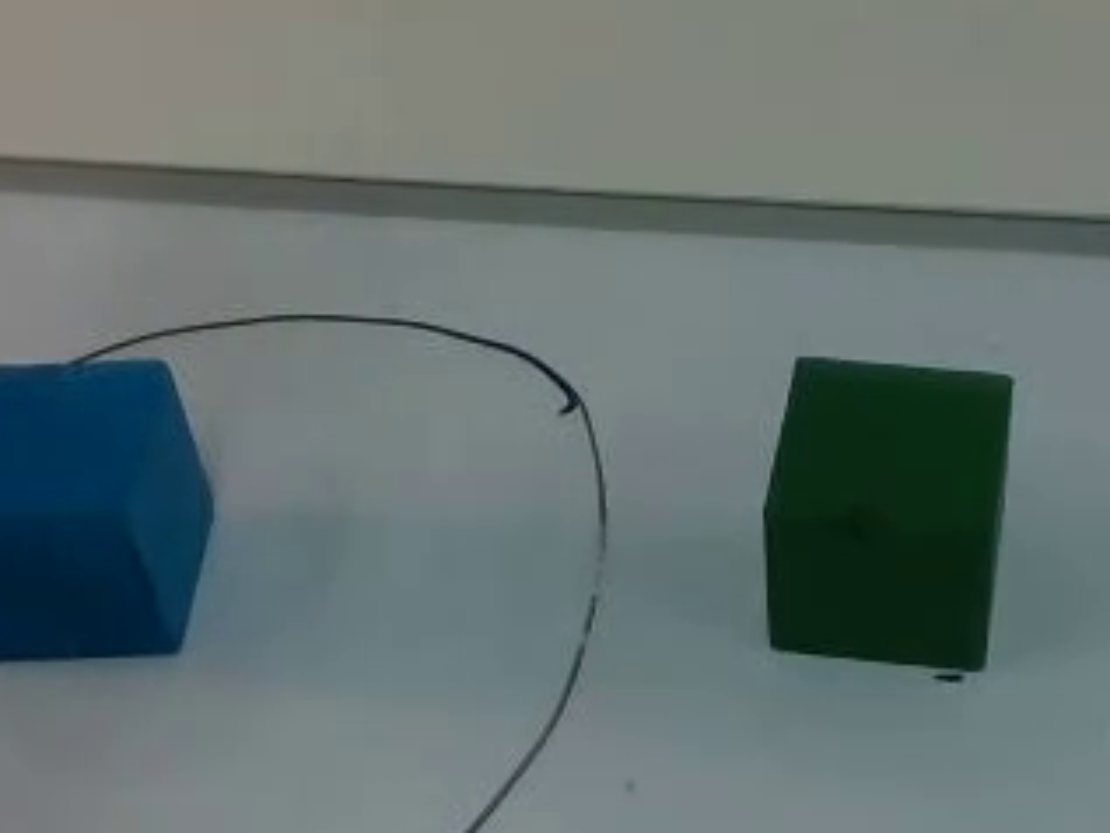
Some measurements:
Swiping on a touchscreen showing this image from the blue cube at (64, 509) straight over to the dark green cube at (887, 477), would the swipe go right or left? right
Which should a helper touch first if told to work through the objects from left to right in this photo, the dark green cube at (887, 477) or the blue cube at (64, 509)? the blue cube
